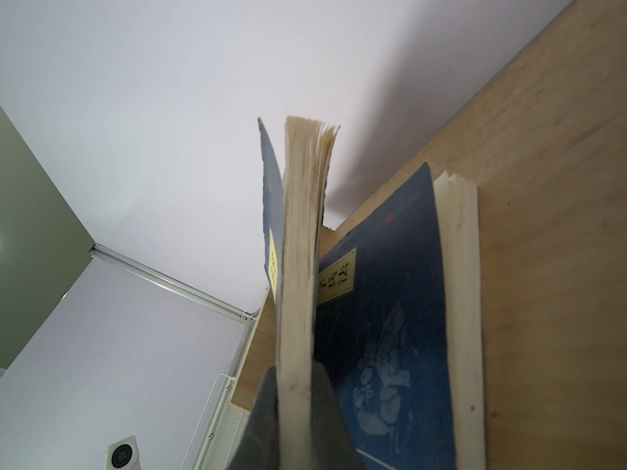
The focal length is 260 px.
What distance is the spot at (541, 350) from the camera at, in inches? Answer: 3.6 inches
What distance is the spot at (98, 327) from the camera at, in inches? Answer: 28.0 inches
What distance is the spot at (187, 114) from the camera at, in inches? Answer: 11.3 inches
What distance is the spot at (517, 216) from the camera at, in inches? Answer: 4.6 inches
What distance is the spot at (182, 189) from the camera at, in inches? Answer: 15.9 inches
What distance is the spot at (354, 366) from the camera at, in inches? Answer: 6.0 inches
